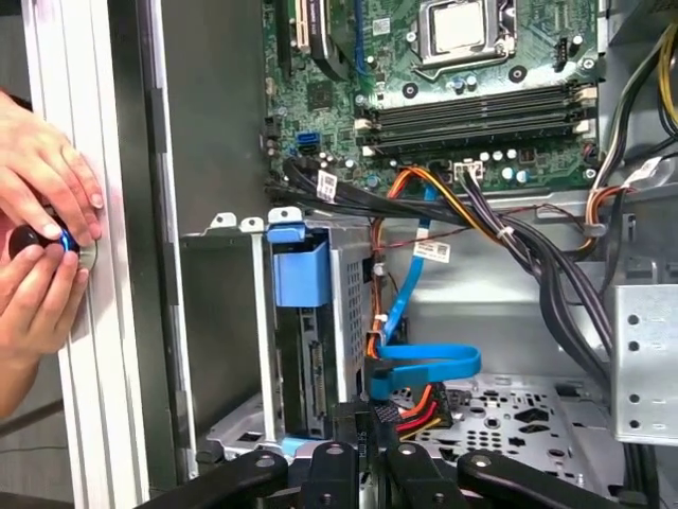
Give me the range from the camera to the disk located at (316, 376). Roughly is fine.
roughly 8 inches
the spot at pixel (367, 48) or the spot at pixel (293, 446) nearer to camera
the spot at pixel (293, 446)
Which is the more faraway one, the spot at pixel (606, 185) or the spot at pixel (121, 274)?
the spot at pixel (121, 274)
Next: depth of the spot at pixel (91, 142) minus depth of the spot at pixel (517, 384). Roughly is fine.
roughly 5 inches
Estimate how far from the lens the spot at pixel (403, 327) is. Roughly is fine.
roughly 12 inches
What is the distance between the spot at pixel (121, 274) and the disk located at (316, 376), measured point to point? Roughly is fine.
roughly 13 inches
